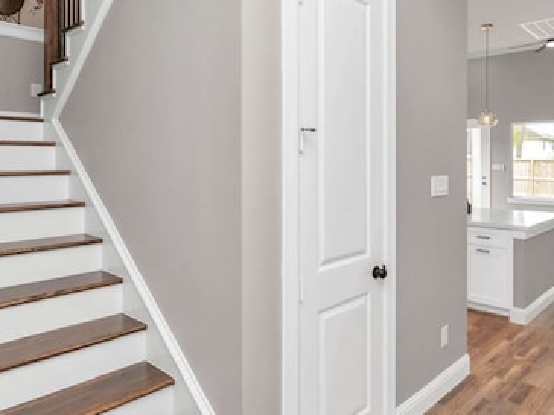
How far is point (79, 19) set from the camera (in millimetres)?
2941

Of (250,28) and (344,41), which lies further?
(344,41)

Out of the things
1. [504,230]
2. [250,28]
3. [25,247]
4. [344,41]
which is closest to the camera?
[250,28]

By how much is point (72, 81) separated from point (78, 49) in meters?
0.20

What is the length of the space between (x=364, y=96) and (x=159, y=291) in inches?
51.5

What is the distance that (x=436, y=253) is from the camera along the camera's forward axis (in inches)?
104

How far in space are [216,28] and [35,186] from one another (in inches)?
67.0

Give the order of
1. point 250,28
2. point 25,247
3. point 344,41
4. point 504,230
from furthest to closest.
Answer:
point 504,230, point 25,247, point 344,41, point 250,28

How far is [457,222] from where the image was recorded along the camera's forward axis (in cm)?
281

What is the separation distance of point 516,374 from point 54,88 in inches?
146

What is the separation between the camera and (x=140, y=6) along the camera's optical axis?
2226 mm

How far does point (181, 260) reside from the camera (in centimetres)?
203

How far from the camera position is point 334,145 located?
199cm

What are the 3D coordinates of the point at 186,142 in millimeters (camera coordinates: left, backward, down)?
(363, -1940, -280)

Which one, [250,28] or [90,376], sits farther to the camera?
[90,376]

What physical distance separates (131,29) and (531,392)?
3108 mm

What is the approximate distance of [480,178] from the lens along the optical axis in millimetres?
8923

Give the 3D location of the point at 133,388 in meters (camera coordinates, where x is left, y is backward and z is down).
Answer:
(0.55, -2.00, 0.72)

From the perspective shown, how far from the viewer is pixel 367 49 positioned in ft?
6.85

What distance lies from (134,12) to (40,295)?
1371 millimetres

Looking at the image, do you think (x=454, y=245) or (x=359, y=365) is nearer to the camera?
(x=359, y=365)

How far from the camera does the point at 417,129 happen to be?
2.45 m

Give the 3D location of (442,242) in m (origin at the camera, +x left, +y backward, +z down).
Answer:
(-1.04, -2.69, 0.22)
